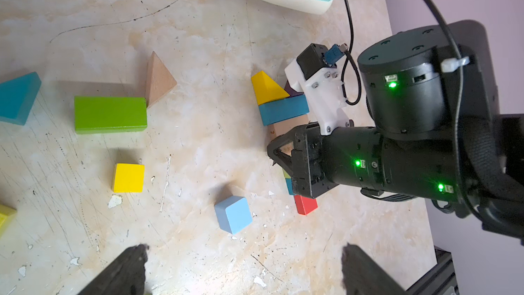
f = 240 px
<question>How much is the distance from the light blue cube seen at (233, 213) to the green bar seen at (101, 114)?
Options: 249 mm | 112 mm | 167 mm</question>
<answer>167 mm</answer>
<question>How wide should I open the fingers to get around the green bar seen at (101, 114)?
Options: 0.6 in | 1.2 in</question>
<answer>1.2 in</answer>
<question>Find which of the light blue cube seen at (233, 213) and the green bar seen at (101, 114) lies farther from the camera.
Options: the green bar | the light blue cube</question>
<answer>the light blue cube</answer>
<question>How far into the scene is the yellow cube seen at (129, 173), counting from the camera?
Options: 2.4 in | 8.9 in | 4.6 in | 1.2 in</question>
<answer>8.9 in</answer>
